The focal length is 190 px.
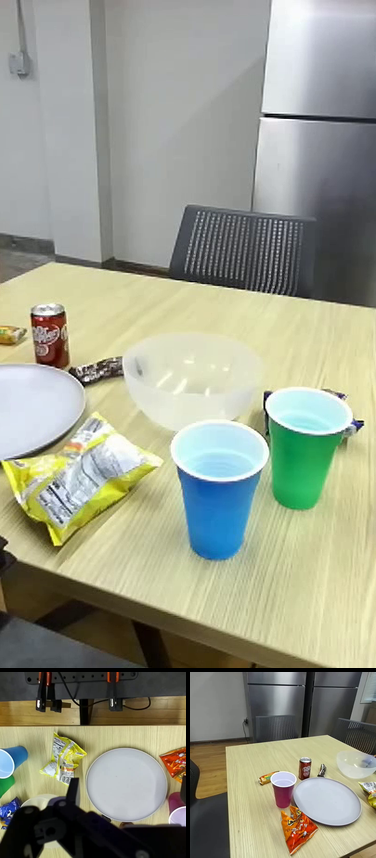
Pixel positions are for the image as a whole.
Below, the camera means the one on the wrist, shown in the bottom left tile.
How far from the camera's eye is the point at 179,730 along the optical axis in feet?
1.794

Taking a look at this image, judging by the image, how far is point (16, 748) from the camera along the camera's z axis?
619 mm

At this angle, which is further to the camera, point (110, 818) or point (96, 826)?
point (110, 818)

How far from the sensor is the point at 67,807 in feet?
0.354

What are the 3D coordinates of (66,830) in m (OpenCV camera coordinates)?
(-0.014, 0.036, 0.104)

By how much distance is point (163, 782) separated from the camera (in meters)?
0.594

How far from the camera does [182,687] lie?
524 millimetres

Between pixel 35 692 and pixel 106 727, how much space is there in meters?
0.246

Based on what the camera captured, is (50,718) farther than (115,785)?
Yes

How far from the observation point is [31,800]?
0.646 metres

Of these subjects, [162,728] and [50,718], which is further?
[50,718]

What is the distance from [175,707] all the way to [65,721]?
73.6 centimetres

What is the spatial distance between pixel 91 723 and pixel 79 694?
734 millimetres

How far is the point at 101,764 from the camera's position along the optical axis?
622 millimetres

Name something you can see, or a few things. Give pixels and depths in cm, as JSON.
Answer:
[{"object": "round light-grey plate", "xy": [126, 784], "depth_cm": 63.0}, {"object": "crumpled yellow snack bag", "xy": [63, 760], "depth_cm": 60.3}]

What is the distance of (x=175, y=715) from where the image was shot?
1.198 meters

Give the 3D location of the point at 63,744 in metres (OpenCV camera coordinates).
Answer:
(-0.092, -0.065, 0.590)

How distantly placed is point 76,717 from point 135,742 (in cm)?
81.3
